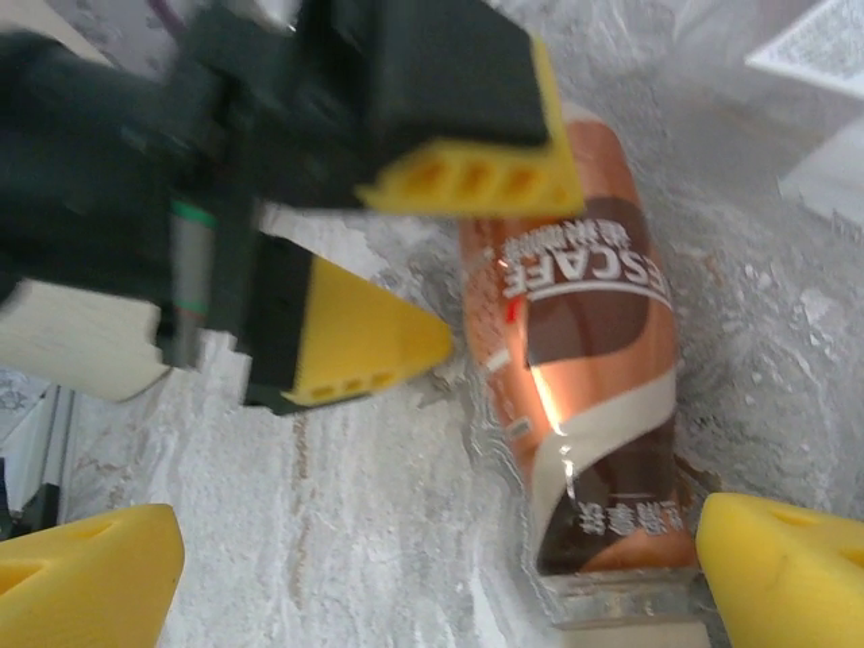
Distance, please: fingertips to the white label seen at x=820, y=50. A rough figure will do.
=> 138 millimetres.
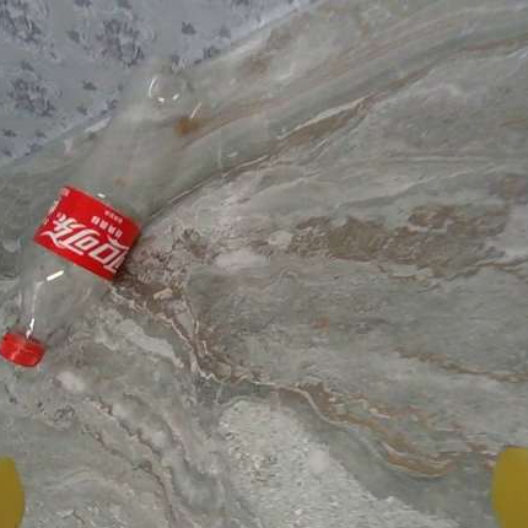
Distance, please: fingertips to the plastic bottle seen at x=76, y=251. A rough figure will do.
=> 266 millimetres.
